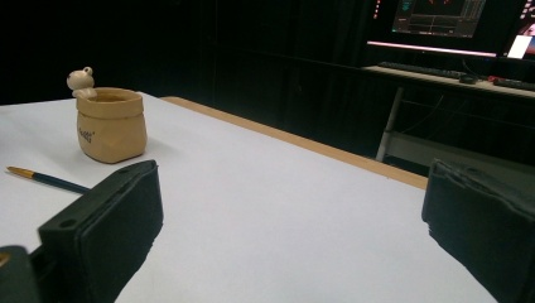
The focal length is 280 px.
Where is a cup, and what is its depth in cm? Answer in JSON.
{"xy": [111, 125], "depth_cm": 31.8}
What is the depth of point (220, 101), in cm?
165.3
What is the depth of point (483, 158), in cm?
142.2
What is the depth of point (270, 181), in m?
0.345
